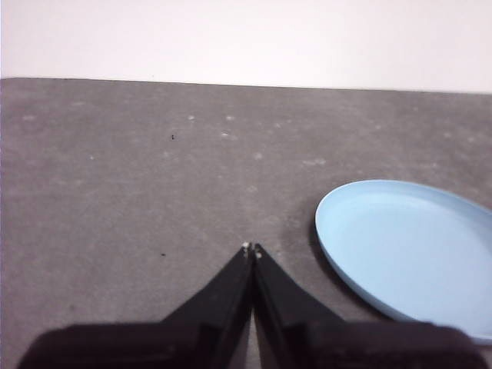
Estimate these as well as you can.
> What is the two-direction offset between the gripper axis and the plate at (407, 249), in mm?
right by 146 mm and down by 102 mm
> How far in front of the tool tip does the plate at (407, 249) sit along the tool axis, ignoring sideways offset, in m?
0.184 m
